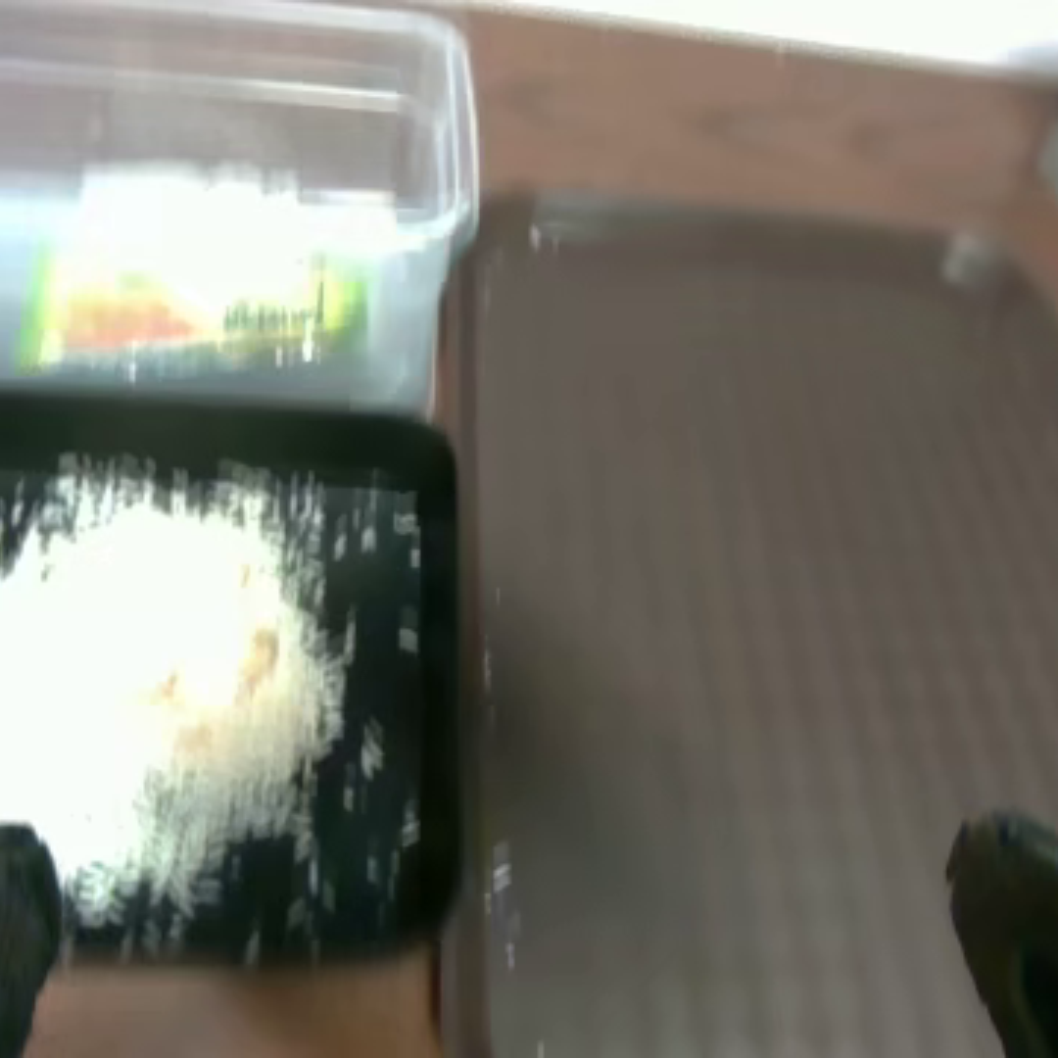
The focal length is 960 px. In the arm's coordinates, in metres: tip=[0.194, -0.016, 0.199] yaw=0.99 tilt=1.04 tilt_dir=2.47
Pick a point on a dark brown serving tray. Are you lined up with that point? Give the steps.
Dark brown serving tray: at (839, 642)
Spot straight below the gripper: (380, 1050)
Offset right in the picture: about 0.162 m
Offset up in the picture: about 0.140 m
Picture right, in the arm's axes = (cos(yaw), sin(yaw)) = (cos(0.99), sin(0.99)) = (0.549, 0.836)
Picture up, in the arm's axes = (-sin(yaw), cos(yaw)) = (-0.836, 0.549)
Move = offset right * picture right + offset up * picture up = 0.162 * (0.549, 0.836) + 0.140 * (-0.836, 0.549) = (-0.028, 0.212) m
New position = tip + move = (0.194, -0.016) + (-0.028, 0.212) = (0.166, 0.196) m
Distance to move = sqrt((-0.028)^2 + 0.212^2) = 0.214 m
Lined up (within 0.02 m)? 0.214 >= 0.02, so no
